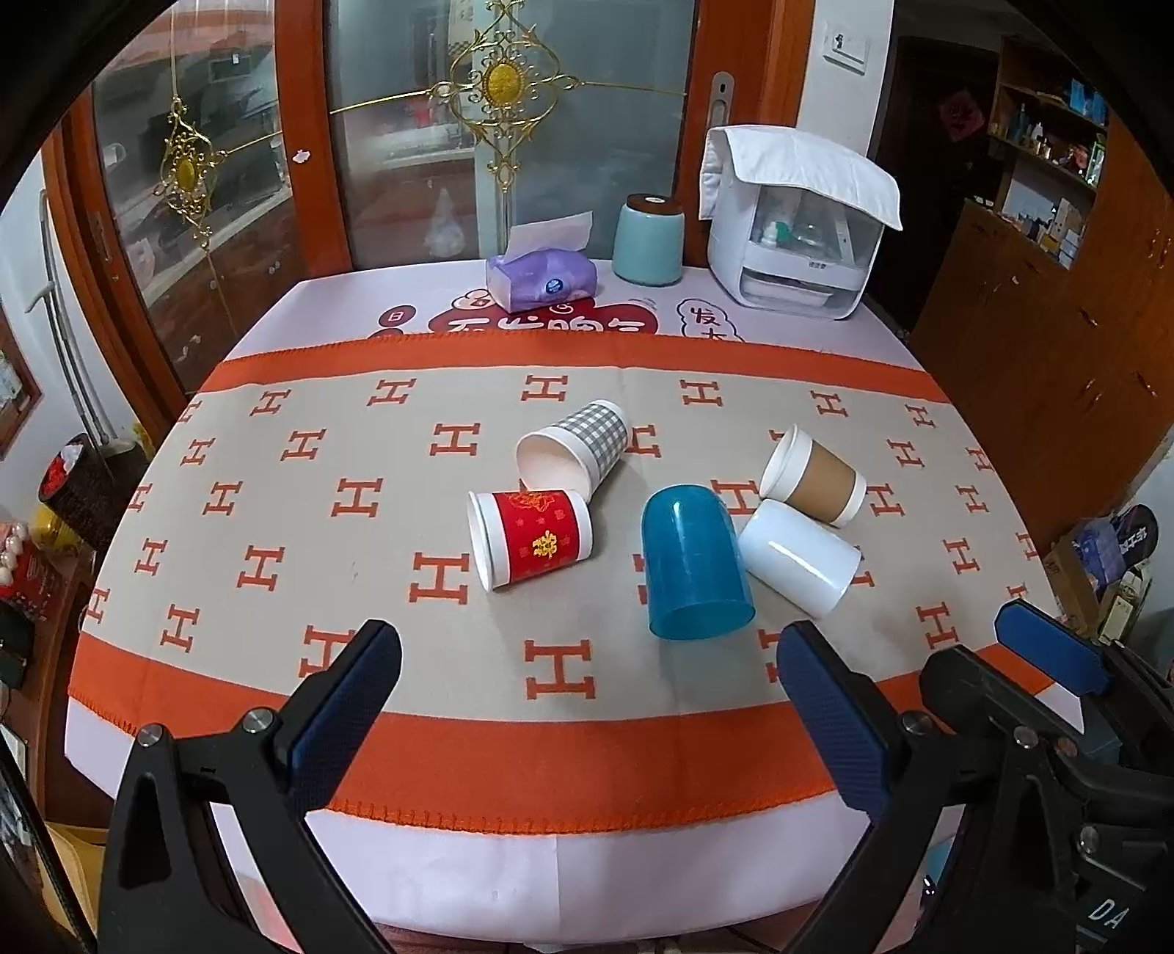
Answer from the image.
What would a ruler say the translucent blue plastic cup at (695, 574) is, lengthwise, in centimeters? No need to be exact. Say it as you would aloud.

eleven centimetres

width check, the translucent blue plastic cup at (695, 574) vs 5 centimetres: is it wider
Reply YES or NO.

YES

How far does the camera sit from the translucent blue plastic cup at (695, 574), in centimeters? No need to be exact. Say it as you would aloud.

twenty-nine centimetres

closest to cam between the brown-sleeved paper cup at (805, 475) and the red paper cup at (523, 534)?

the red paper cup

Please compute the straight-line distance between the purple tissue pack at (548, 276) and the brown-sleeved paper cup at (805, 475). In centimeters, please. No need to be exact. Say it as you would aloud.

forty-three centimetres

